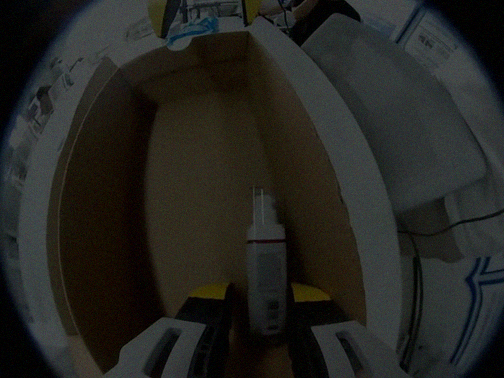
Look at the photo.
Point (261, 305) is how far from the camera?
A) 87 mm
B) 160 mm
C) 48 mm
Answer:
A
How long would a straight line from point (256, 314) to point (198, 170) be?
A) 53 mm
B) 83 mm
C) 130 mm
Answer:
C
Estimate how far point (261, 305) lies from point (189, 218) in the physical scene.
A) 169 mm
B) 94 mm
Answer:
B
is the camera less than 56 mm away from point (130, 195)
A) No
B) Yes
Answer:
A
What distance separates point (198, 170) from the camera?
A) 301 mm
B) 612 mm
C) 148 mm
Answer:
C
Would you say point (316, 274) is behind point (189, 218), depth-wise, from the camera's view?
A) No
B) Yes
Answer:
A
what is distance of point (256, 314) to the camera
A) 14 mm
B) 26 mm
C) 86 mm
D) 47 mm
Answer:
C
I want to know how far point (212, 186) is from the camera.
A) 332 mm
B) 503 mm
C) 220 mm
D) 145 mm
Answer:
D
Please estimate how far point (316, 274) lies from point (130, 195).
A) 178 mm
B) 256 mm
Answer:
A
